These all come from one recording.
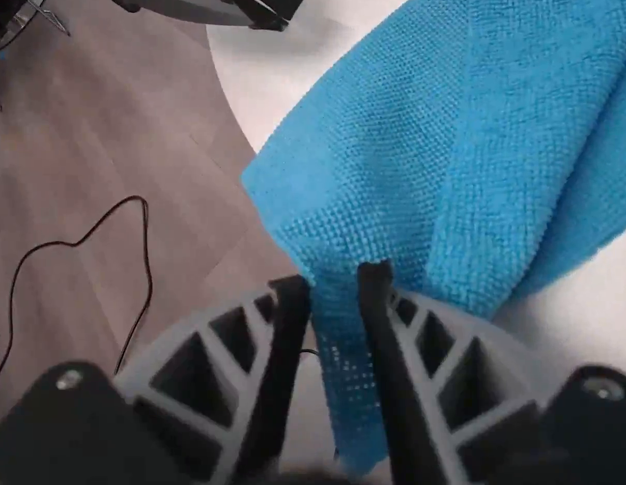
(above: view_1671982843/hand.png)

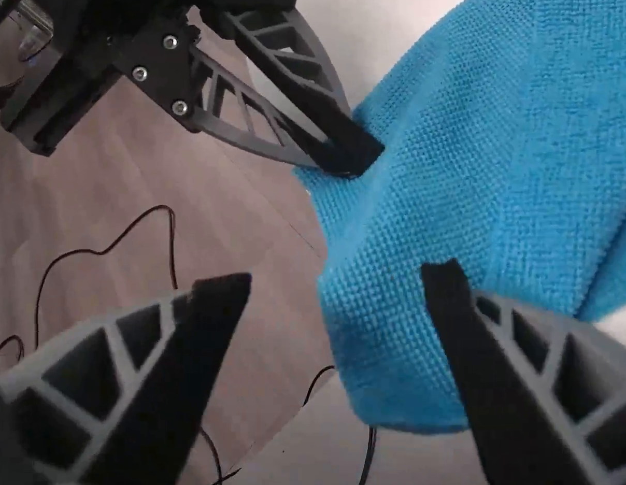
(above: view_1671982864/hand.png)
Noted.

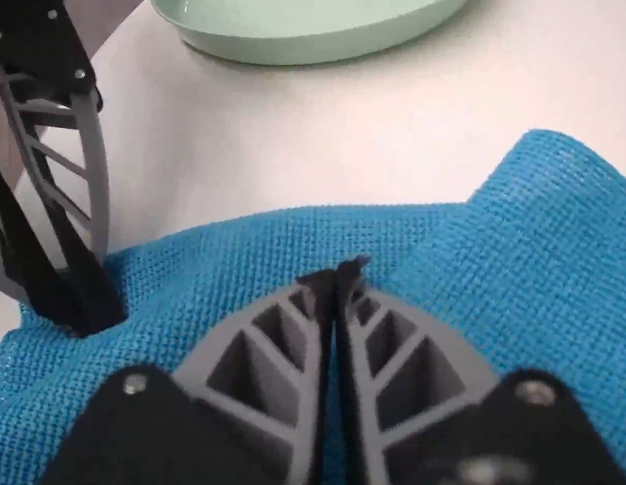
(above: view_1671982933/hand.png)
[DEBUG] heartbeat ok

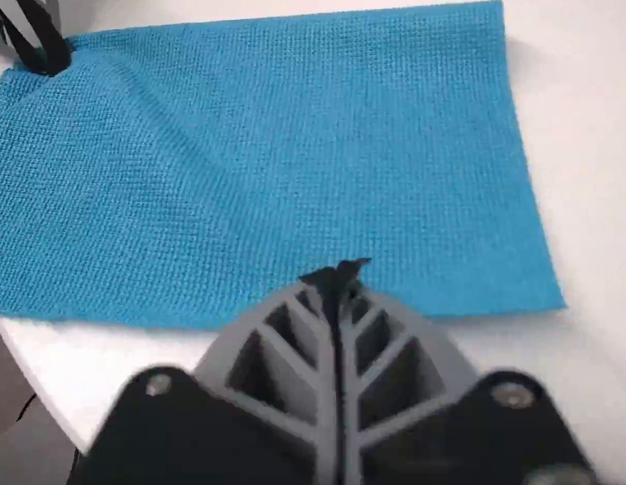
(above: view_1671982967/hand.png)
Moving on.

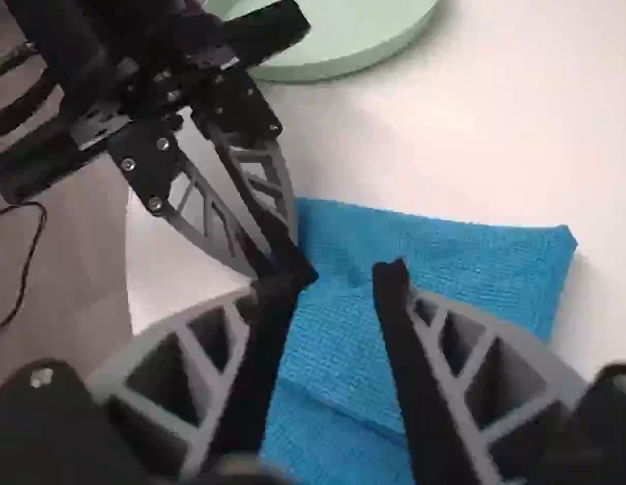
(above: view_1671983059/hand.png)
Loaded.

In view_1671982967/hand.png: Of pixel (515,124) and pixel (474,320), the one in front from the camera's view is pixel (474,320).
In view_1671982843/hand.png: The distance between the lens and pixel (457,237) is 13.8 centimetres.
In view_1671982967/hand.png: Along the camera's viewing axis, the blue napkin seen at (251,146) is 18.9 centimetres out.
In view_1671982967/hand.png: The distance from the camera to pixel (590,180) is 16.3 centimetres.
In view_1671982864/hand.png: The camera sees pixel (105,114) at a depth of 205.0 centimetres.
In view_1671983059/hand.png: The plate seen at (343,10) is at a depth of 36.1 centimetres.
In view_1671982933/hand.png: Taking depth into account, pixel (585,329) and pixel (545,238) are 2.5 centimetres apart.
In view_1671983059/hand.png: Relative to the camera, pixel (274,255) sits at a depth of 22.2 centimetres.
